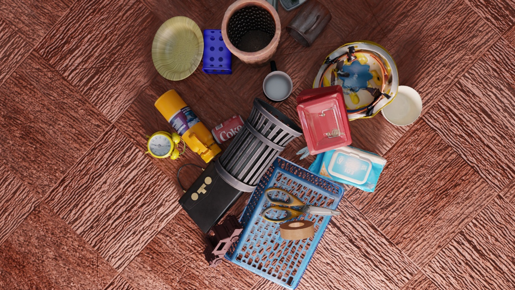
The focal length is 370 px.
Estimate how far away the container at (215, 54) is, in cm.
108.1
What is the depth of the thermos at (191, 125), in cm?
108.8
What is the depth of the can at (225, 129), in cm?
110.7
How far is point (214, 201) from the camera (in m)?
1.088
